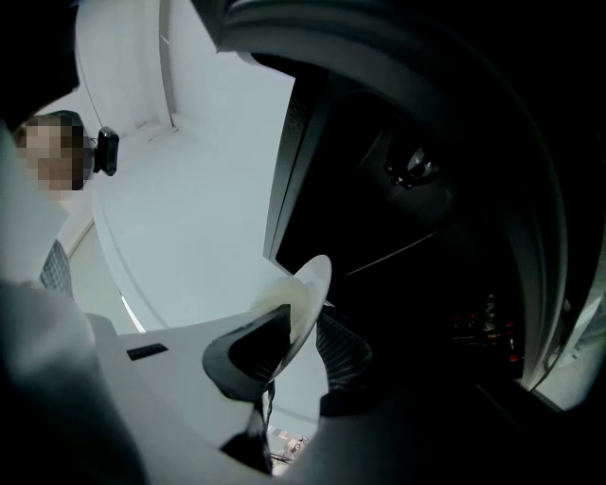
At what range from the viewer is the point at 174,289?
463 mm

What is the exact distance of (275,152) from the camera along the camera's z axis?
0.642m

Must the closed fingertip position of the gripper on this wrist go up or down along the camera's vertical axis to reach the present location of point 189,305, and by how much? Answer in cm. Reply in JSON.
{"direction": "down", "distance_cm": 21.6}

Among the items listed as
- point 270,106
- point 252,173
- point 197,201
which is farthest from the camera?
point 252,173

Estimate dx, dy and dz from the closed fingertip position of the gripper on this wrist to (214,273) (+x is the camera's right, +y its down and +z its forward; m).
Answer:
(-0.370, 0.092, 0.437)

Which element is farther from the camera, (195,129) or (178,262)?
(195,129)

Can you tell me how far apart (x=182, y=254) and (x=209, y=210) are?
25.2 centimetres

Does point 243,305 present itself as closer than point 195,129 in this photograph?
Yes

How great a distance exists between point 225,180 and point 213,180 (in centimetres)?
7.4

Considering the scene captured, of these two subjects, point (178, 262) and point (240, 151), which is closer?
point (178, 262)

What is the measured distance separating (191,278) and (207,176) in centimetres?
59.2

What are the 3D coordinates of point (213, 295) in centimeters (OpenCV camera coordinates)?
(-36.7, 22.9, 50.8)

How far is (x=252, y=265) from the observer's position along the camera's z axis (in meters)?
0.603

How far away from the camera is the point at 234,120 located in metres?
0.606

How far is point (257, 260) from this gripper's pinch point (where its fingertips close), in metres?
0.552

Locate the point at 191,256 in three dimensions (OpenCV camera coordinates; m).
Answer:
(-0.494, 0.076, 0.540)

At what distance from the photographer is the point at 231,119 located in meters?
0.607

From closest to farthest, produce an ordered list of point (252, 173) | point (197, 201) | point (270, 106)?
point (270, 106), point (197, 201), point (252, 173)

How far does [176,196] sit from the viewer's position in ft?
2.041

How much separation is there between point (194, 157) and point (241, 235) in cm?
70.6

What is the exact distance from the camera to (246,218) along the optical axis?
2.250 ft

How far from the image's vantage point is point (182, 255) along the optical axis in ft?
1.731

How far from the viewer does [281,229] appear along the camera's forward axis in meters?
0.182

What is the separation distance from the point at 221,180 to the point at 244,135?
285 mm

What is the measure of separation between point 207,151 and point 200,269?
835mm

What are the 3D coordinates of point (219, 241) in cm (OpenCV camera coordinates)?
(-38.6, 0.9, 60.3)
